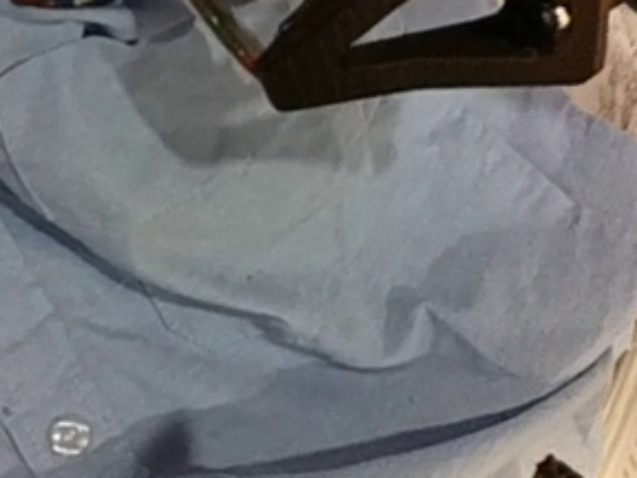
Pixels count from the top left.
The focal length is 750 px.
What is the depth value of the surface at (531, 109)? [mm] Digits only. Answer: 333
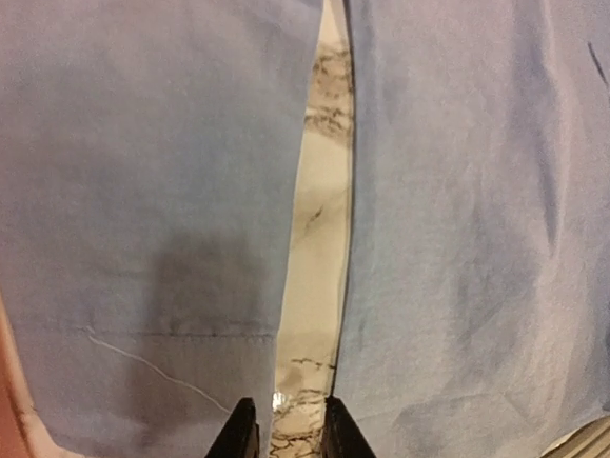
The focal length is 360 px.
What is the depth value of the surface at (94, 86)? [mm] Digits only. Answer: 100
